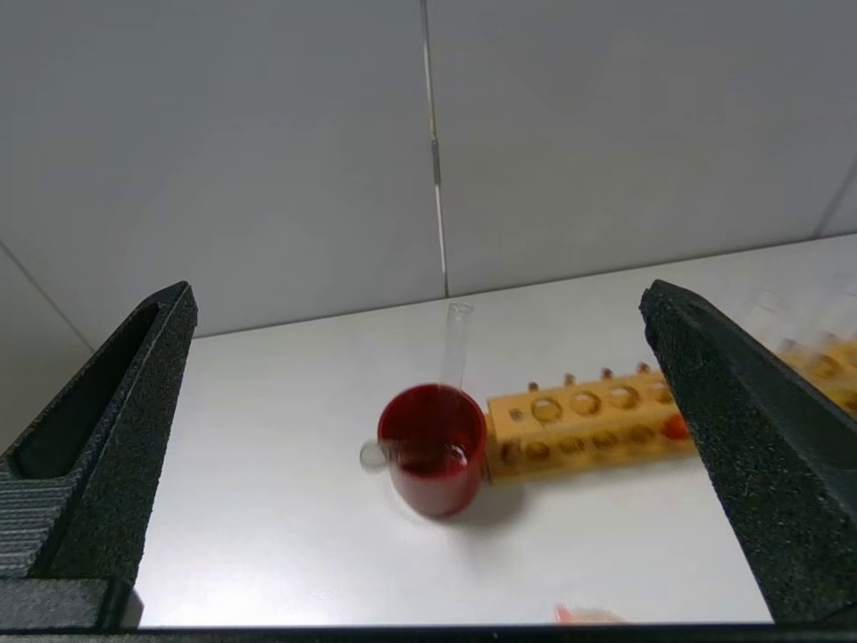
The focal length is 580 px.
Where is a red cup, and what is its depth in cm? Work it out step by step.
Location: (432, 418)
Opposite edges: (416, 386), (459, 510)
Size in the image = √((459 − 416)² + (510 − 386)²) = 131 px
Physical size ≈ 10.7 cm
Distance = focal length × physical size / size in the image = 580 × 10.7 / 131 = 47.4 cm
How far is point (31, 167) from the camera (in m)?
0.488
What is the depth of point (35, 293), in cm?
59.7
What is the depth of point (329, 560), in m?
0.474
